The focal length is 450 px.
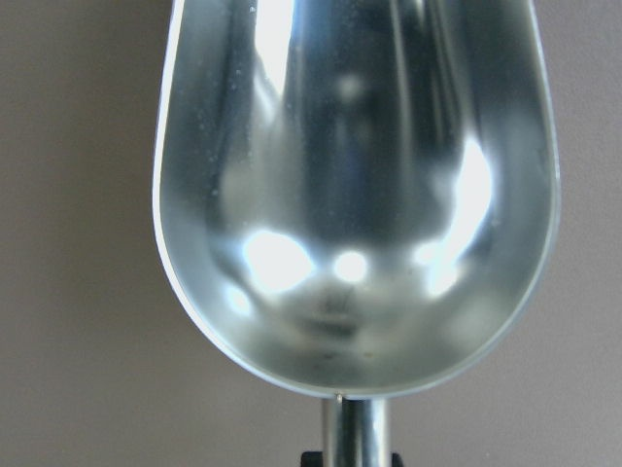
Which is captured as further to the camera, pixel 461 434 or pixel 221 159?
pixel 461 434

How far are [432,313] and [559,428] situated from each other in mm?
118

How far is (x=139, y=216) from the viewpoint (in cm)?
17.2

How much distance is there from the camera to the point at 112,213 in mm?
172

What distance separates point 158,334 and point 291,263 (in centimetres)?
8.7

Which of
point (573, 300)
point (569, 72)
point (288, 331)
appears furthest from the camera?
point (573, 300)

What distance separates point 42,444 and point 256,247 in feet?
0.541

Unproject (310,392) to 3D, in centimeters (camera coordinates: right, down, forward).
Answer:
(0.0, 4.1, 11.4)

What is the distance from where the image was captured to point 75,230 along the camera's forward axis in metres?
0.175

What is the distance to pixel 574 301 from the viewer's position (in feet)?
0.579

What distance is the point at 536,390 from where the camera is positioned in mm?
191

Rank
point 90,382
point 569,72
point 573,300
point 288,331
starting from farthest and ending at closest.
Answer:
point 90,382, point 573,300, point 569,72, point 288,331

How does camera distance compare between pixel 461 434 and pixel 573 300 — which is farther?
pixel 461 434

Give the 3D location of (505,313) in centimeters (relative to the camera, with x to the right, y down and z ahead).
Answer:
(5.4, 2.3, 12.6)

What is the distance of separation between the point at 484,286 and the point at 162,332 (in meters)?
0.129

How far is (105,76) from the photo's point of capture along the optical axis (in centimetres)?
15.6

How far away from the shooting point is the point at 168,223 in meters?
0.124

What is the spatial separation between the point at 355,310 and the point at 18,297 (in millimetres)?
145

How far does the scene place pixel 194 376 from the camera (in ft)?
0.638

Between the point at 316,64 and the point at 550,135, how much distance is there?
7.3cm

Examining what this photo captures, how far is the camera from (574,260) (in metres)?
0.171

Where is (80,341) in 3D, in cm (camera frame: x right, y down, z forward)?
(-9.9, 4.7, 19.1)
